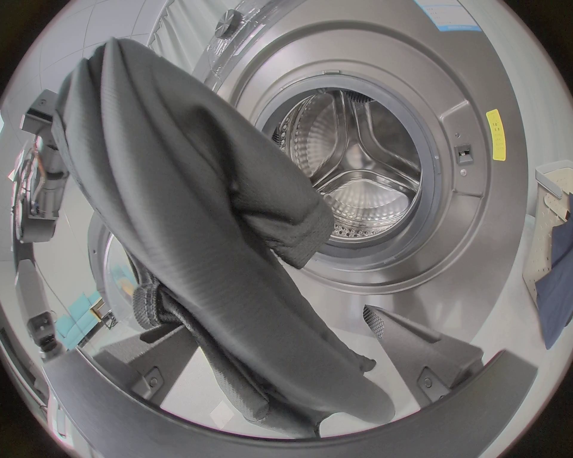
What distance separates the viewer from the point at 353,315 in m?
0.359

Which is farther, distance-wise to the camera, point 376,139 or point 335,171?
point 335,171

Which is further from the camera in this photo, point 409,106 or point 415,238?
point 415,238

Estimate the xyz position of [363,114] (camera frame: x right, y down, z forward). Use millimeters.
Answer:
(212, -317, 344)

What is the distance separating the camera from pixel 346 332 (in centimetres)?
42.8

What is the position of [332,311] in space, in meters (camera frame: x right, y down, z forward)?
(0.130, 0.239, 0.407)

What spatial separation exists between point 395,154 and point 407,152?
3.6 cm

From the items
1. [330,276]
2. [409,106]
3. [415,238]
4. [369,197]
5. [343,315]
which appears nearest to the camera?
[409,106]

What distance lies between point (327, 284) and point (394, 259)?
0.169 m

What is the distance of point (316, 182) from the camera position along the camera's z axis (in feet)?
1.823

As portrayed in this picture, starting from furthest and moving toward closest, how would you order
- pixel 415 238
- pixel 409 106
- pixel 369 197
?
pixel 369 197 > pixel 415 238 > pixel 409 106

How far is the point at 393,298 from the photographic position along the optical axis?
0.255m

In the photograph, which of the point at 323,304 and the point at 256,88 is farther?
the point at 323,304

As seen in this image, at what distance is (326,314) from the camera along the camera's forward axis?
43.2 centimetres

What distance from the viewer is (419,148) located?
129 mm

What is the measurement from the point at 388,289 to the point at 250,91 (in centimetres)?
43.2

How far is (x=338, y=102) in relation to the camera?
36.6 centimetres

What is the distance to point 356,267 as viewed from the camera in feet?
0.903

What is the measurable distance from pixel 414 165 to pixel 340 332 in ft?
1.850

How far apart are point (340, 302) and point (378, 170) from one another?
0.393 metres

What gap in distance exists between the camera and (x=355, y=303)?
327mm

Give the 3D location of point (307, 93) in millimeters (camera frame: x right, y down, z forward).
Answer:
(27, -182, 166)

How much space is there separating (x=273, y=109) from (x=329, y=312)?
0.503 metres
